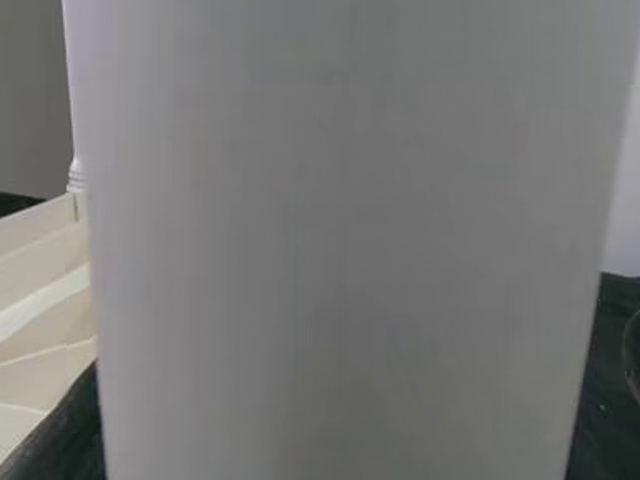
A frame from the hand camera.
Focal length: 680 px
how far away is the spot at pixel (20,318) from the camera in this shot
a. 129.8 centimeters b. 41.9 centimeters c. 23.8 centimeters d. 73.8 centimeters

b

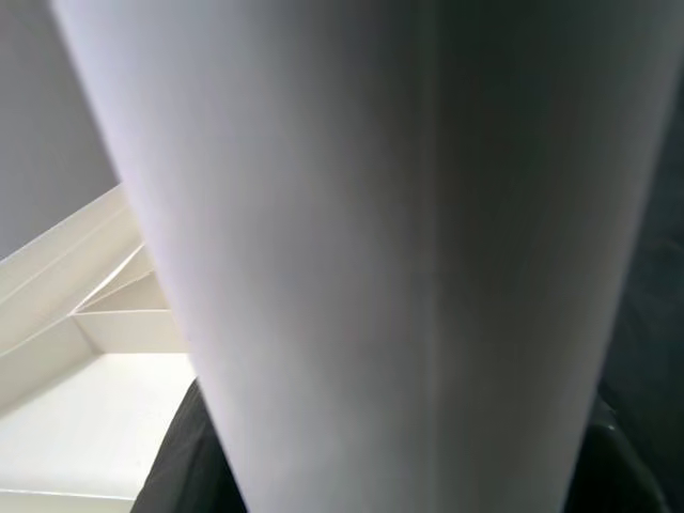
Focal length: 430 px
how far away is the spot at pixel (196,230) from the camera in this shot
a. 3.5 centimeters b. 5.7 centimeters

b

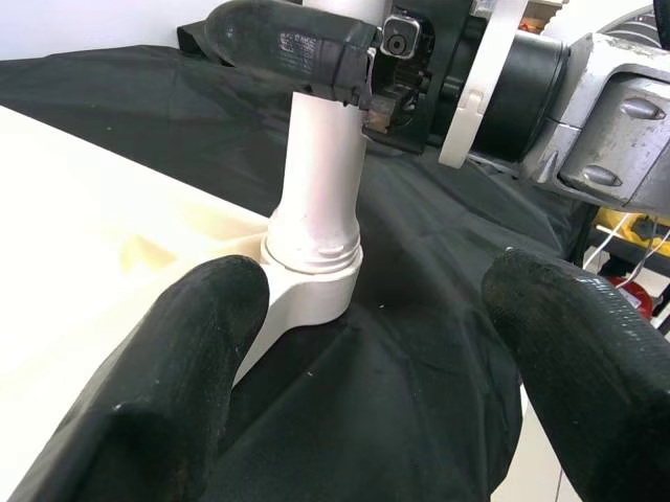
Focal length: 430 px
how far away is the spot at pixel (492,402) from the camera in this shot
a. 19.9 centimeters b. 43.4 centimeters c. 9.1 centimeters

a

